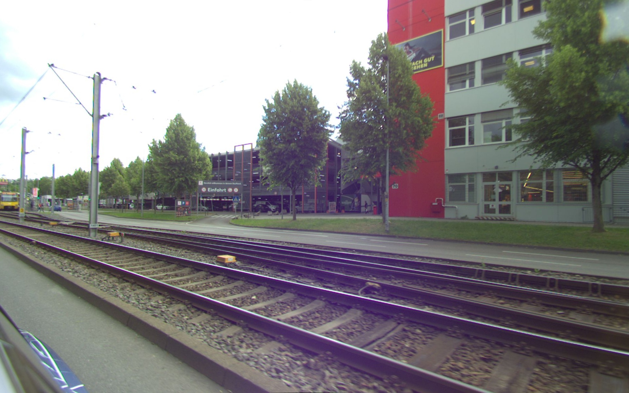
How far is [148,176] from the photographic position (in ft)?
160

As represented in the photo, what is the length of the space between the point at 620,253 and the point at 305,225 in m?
18.0

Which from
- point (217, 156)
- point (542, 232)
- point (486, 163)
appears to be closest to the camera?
point (542, 232)

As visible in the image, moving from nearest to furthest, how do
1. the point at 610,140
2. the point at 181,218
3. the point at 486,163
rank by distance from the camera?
the point at 610,140 → the point at 486,163 → the point at 181,218

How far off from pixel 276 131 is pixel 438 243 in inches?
619

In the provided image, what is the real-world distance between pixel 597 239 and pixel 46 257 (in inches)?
820

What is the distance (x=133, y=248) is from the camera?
36.6 ft

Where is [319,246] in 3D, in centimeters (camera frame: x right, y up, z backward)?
(36, -188, -1246)

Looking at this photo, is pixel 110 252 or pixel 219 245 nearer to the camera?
pixel 110 252

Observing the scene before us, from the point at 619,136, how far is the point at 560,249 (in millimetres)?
5483

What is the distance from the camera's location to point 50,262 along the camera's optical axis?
8.01 meters

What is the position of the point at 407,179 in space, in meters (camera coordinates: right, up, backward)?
(8.65, 1.37, -28.79)

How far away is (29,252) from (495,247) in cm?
1755

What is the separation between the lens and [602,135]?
46.5 ft

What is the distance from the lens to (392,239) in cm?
1818

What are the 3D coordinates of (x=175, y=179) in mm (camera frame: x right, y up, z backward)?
(-16621, 1888, -40364)

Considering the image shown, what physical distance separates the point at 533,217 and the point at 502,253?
14044mm

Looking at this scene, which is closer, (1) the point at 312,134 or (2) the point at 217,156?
(1) the point at 312,134

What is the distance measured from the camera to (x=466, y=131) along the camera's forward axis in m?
26.0

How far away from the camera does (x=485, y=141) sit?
25.8 metres

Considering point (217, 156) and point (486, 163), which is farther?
point (217, 156)

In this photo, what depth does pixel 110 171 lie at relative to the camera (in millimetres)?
70744

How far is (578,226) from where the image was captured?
1726 cm
